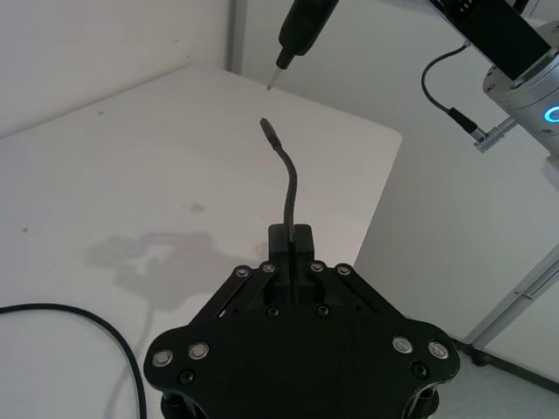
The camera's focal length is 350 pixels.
Pixel x=73, y=346 sits 28 cm from the camera.
distance from pixel x=450, y=400 to pixel x=171, y=214 is roughly 113 cm
The distance separating pixel x=73, y=346 and pixel x=317, y=59 is roughly 76 cm.
The vector from pixel x=406, y=230 to pixel x=348, y=228 has a length of 60 cm.
The distance between the camera and pixel x=317, y=59 comes out to 81 cm.
Looking through the camera, pixel x=348, y=228 is about 46 cm away.
From the lens, pixel x=406, y=230 is about 99 cm away.
